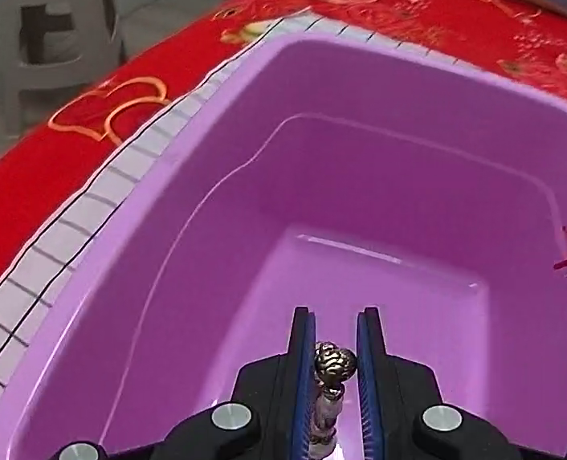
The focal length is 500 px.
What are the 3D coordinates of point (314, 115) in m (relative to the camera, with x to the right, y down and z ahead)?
(0.023, -0.089, 0.377)

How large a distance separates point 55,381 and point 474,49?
2.703 feet

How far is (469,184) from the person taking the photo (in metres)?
0.371

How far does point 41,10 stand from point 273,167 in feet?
4.414

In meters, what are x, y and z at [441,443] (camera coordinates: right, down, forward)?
(0.024, 0.035, 0.071)

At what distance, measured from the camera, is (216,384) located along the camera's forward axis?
349 mm

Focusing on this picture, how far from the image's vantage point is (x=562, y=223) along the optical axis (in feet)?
1.000

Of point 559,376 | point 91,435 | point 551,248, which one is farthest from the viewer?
point 551,248

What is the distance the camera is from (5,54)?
1.138 m

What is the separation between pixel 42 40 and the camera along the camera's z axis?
1.337 metres

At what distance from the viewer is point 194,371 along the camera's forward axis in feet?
1.054

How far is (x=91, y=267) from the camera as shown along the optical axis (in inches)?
7.59

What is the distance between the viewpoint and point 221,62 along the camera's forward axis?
0.651 meters

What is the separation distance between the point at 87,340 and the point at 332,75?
258 mm

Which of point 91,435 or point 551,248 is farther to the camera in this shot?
point 551,248

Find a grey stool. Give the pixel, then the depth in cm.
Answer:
(59, 22), 134.1 cm

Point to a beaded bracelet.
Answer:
(332, 376)

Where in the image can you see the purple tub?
(524, 130)

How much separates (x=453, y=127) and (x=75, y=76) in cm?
118.4

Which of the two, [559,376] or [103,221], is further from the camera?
[103,221]
